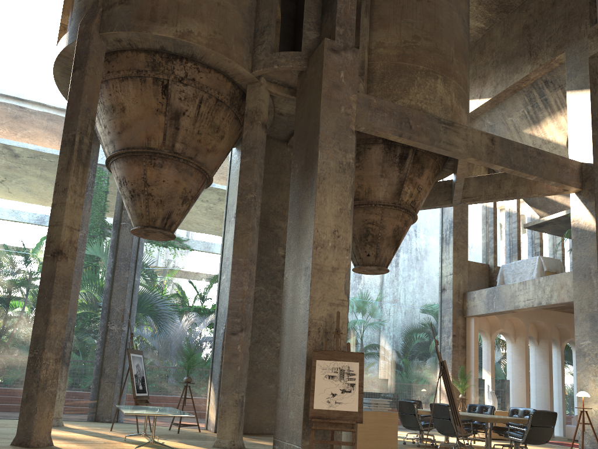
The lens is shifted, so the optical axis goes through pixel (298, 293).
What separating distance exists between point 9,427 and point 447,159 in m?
10.5

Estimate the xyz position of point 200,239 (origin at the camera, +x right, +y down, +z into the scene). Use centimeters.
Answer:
(-495, -273, 2567)

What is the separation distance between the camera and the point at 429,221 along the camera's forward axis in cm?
6089

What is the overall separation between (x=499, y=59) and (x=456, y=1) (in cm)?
418

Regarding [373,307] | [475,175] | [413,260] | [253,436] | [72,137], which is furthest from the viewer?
[413,260]

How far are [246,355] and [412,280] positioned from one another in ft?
163

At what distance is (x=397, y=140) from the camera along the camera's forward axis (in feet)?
31.7

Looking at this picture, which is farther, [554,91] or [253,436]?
[554,91]

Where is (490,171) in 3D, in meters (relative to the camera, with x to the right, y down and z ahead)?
(6.08, -3.88, 16.27)

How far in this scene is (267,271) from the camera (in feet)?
36.0

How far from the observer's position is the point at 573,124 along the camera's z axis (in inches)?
466

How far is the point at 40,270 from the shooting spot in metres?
37.4

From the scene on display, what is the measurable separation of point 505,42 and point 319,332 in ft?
38.0

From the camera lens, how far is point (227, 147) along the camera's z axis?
32.6 feet

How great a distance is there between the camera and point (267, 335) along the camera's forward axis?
435 inches

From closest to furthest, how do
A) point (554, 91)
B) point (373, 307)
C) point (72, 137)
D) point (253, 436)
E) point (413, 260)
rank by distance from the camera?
point (72, 137), point (253, 436), point (554, 91), point (373, 307), point (413, 260)

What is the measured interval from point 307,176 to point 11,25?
22839 millimetres

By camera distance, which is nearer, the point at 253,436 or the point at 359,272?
the point at 253,436

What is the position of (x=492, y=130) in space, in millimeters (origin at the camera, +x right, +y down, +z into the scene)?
(5792, -4898, 15354)

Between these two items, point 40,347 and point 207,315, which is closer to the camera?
point 40,347

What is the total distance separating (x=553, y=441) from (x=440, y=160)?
8.27 meters

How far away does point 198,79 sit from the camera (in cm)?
880

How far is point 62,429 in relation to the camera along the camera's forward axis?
9.27 meters
